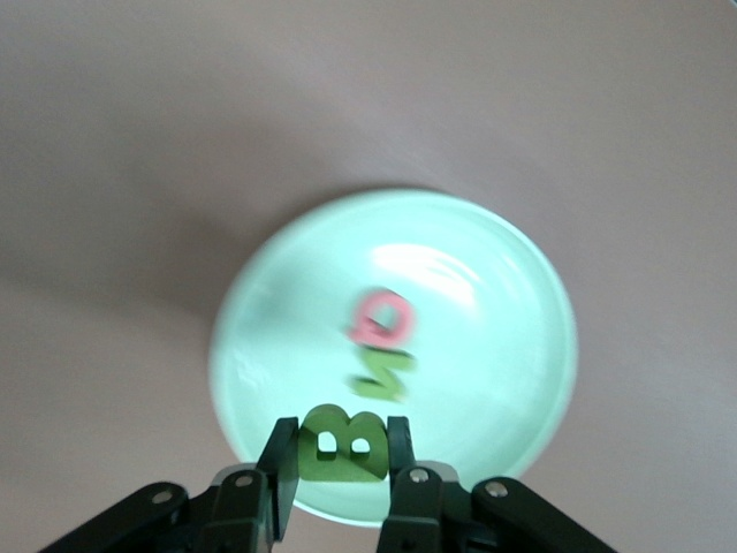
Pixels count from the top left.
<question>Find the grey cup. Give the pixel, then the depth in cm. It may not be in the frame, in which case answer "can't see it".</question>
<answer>can't see it</answer>
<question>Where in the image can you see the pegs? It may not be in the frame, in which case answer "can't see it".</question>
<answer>can't see it</answer>
<question>In this picture, how far from the camera is the pale green plate near [495, 334] in cm? It may not be in the frame, in which case answer "can't see it".</question>
<answer>26.1 centimetres from the camera.</answer>
<question>the depth at pixel [644, 43] in cm?</question>
<answer>Somewhere near 23.9 centimetres.</answer>
